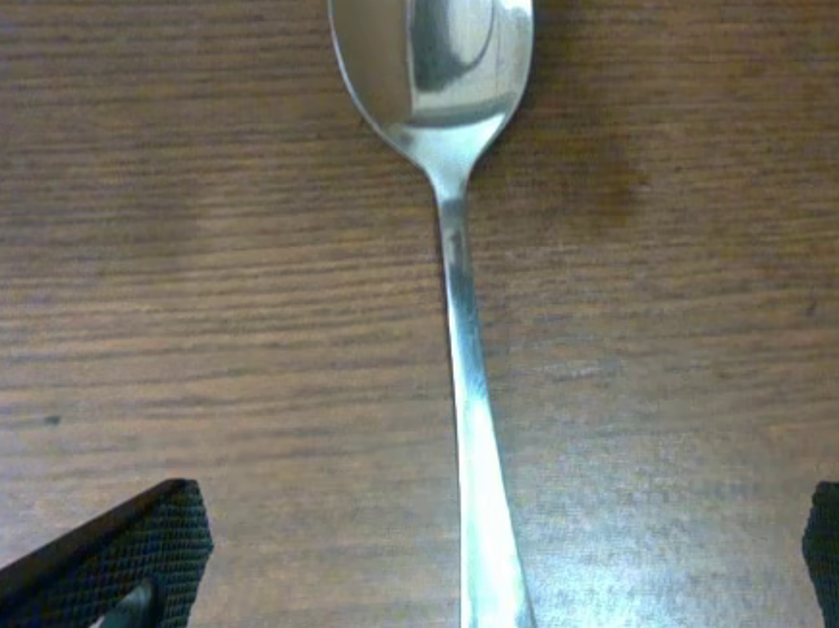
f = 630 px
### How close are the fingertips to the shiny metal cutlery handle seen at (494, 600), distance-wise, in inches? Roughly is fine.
3 inches

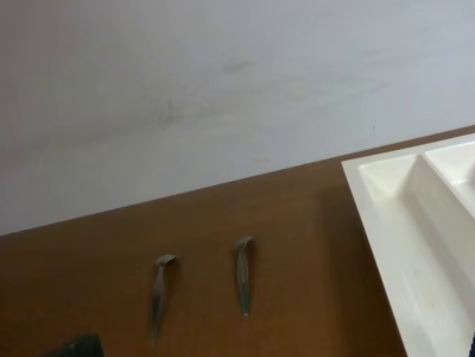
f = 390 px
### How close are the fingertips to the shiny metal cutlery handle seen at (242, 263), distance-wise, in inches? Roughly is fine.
13 inches

